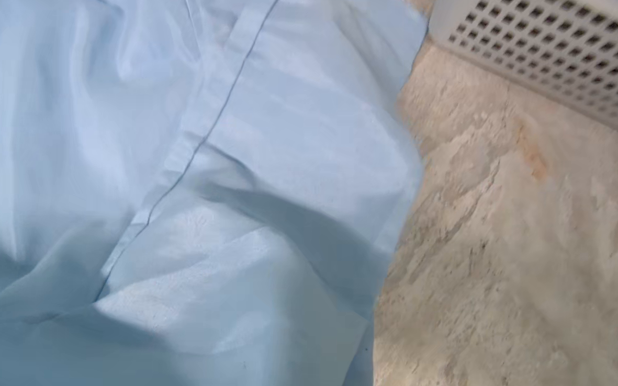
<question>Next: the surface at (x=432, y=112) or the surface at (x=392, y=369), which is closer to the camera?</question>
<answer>the surface at (x=392, y=369)</answer>
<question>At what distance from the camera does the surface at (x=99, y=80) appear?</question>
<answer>242 mm</answer>
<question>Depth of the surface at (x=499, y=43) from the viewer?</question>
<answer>308 mm</answer>
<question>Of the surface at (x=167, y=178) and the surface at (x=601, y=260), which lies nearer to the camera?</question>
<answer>the surface at (x=167, y=178)</answer>
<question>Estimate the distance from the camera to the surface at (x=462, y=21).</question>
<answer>303 mm</answer>
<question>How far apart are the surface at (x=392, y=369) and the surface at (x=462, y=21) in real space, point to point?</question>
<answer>251 mm</answer>
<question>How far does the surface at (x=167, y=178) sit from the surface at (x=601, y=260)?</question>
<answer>348 mm</answer>
